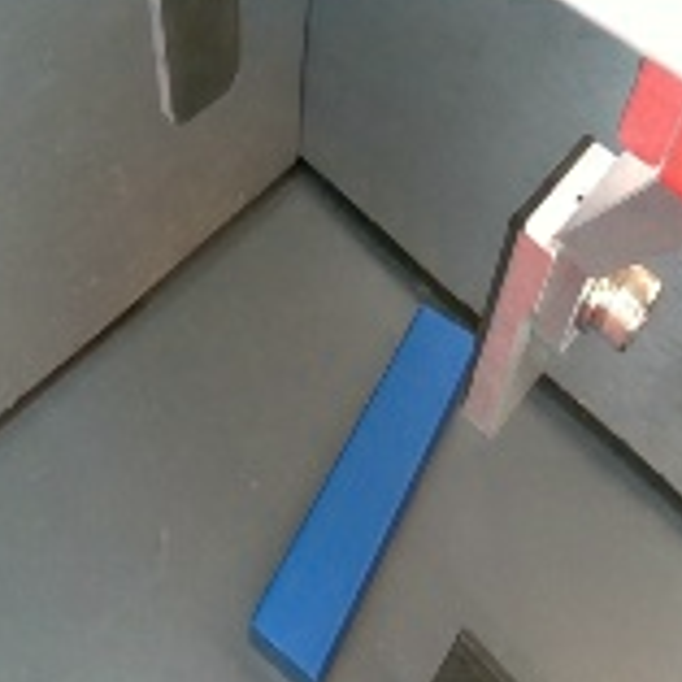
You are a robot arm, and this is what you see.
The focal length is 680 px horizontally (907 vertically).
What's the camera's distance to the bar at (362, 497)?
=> 293 millimeters or so.
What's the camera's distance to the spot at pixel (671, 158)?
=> 94 millimeters or so.
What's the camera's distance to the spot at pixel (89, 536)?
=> 295 millimeters or so.
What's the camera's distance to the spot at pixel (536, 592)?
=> 302 millimeters or so.
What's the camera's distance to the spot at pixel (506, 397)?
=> 129 millimeters or so.
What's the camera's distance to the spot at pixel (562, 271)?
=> 110 millimeters or so.
